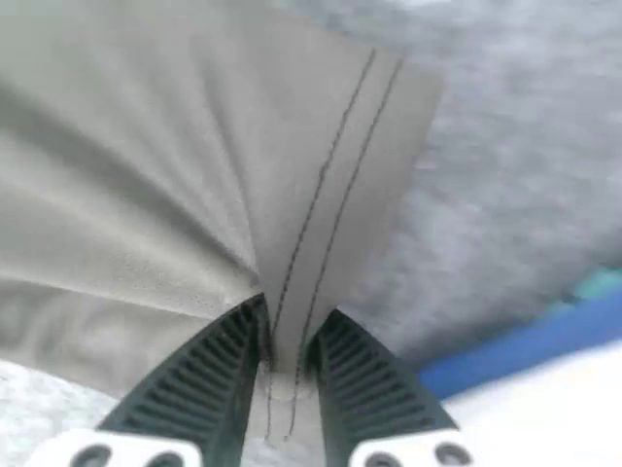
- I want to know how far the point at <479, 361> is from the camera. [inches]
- 7.0 inches
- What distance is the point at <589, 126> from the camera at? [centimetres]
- 15.1 centimetres
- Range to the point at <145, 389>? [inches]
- 3.4 inches
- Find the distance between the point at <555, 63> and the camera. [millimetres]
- 142 millimetres
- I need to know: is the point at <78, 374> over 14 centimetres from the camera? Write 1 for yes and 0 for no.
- 1
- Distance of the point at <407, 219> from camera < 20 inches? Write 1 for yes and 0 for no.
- 1
